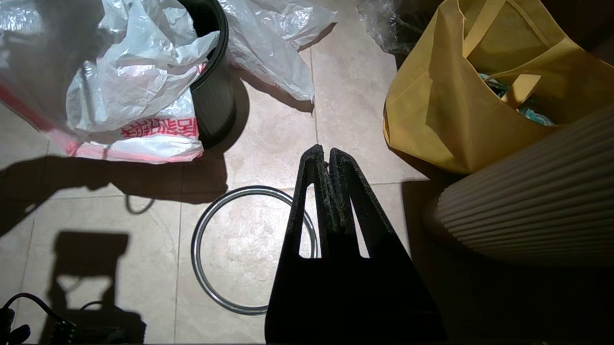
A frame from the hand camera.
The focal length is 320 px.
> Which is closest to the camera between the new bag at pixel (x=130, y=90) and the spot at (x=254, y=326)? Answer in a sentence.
Between the new bag at pixel (x=130, y=90) and the spot at (x=254, y=326), the lens is nearest to the new bag at pixel (x=130, y=90).
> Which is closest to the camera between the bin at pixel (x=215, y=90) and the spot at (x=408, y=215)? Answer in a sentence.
Between the bin at pixel (x=215, y=90) and the spot at (x=408, y=215), the lens is nearest to the bin at pixel (x=215, y=90).
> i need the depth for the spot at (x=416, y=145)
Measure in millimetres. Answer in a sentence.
In camera coordinates, the spot at (x=416, y=145) has a depth of 685 mm.
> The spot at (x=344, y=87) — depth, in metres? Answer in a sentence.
The camera is separated from the spot at (x=344, y=87) by 0.794 m.
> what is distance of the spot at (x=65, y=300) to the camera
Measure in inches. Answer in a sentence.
The distance between the lens and the spot at (x=65, y=300) is 24.6 in.
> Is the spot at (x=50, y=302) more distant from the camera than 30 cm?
yes
